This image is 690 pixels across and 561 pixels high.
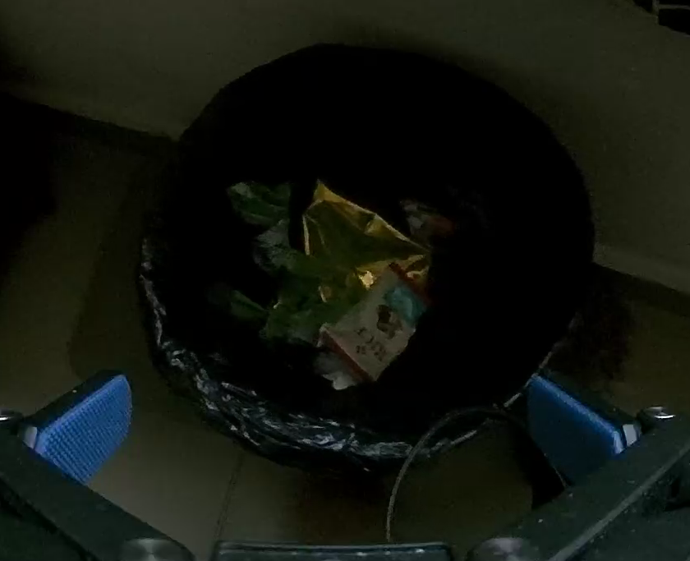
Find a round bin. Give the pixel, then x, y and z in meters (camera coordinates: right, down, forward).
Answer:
(379, 246), at (0.030, -0.030, 0.528)

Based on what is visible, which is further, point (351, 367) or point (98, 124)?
point (98, 124)

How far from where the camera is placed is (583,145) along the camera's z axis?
483mm

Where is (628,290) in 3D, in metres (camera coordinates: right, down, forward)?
(0.356, 0.017, 0.717)

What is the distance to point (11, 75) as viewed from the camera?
62.7cm

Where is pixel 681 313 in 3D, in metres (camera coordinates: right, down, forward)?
(0.437, 0.050, 0.716)

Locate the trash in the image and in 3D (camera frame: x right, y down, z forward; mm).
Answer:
(338, 278), at (-5, -1, 521)

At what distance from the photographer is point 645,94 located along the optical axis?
39.1 centimetres

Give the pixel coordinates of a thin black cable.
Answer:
[393,495]

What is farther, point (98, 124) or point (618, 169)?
point (98, 124)

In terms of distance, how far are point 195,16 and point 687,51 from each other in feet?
1.23

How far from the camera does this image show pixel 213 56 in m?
0.52

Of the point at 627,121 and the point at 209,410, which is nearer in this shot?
the point at 209,410

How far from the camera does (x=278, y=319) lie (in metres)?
0.50

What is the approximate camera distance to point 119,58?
552 mm

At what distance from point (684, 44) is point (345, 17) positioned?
0.789 feet

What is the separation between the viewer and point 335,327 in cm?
51.0

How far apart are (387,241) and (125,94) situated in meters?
0.34

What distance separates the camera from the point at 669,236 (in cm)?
59.1

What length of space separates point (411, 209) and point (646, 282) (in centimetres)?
38.1
